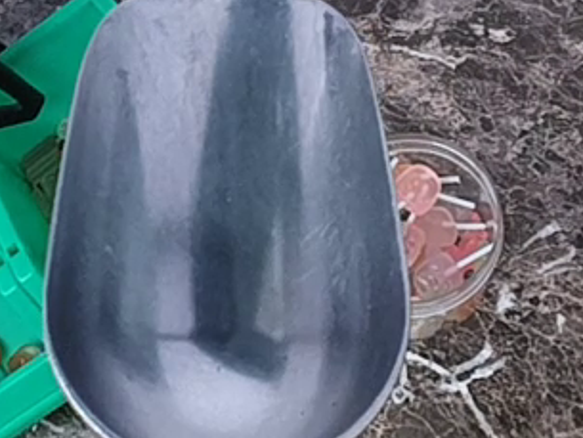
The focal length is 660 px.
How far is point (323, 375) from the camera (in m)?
0.104
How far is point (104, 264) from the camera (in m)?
0.115
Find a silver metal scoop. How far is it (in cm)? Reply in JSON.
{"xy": [228, 293], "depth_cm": 12.7}
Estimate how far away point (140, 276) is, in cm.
12.2
